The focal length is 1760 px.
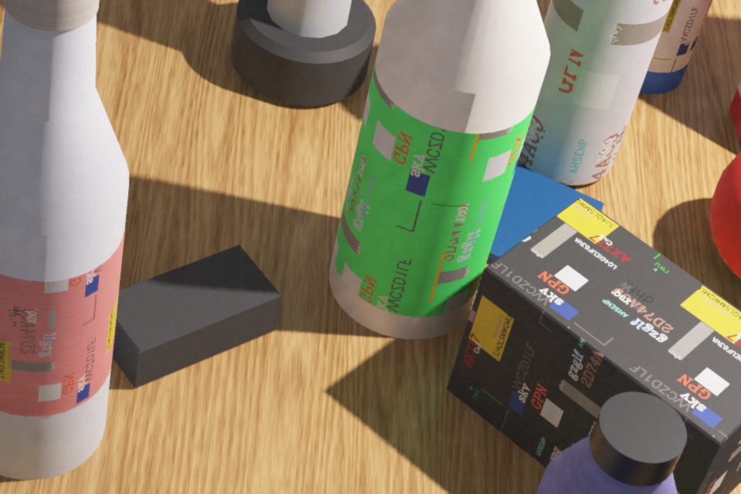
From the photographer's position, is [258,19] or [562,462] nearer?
[562,462]

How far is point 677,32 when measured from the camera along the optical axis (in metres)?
0.895

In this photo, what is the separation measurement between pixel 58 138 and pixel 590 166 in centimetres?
34.4

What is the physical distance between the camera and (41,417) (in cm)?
66.3

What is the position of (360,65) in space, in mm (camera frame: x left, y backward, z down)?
(5, -867, -89)

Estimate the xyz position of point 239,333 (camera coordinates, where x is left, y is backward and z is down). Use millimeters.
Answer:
(56, -749, 37)

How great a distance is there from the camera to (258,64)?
2.809 feet

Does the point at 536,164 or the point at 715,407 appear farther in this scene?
the point at 536,164

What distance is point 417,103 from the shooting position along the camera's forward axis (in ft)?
2.244

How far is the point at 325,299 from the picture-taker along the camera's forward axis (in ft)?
2.568

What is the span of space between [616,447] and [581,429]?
0.433ft

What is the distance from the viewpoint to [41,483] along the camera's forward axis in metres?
0.689

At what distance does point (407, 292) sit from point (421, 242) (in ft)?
0.102

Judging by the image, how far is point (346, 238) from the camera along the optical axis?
29.89 inches

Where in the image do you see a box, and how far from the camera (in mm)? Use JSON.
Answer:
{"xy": [192, 315], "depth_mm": 731}

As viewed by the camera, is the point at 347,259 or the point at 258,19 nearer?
the point at 347,259

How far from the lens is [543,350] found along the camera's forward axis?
2.305ft

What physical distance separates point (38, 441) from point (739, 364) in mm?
274
